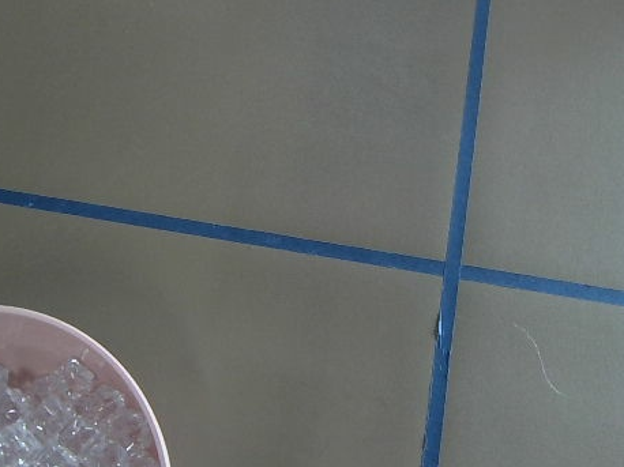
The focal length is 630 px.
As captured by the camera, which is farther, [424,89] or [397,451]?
[424,89]

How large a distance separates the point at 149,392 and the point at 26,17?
29.5 centimetres

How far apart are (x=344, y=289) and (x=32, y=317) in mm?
190

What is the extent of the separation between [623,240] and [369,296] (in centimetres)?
17.6

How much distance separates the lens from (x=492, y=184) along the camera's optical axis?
1.427ft

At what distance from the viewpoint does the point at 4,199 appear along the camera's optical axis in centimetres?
43.2

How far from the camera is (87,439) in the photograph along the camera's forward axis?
0.35m

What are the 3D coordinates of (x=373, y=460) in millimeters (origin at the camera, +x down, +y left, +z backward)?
(139, -38, -387)

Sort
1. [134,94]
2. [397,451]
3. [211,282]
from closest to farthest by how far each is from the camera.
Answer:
1. [397,451]
2. [211,282]
3. [134,94]

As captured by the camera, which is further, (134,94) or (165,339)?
(134,94)

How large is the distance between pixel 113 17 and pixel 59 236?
17.2 cm

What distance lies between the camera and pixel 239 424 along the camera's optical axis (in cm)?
39.3

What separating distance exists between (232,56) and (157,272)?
6.62 inches

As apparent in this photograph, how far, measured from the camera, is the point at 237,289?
41.5 cm

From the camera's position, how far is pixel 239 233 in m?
0.42

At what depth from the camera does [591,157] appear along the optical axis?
0.44 m

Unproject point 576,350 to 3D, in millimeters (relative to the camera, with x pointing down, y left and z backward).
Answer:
(75, -170, -405)

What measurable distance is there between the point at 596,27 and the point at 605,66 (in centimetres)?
3.2

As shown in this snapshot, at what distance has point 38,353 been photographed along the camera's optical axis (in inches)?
14.14

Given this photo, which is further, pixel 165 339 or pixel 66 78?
pixel 66 78

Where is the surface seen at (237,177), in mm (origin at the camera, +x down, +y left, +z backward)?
(-39, 52, -436)

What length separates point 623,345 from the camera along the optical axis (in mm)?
406

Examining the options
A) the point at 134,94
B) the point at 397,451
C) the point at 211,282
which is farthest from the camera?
the point at 134,94
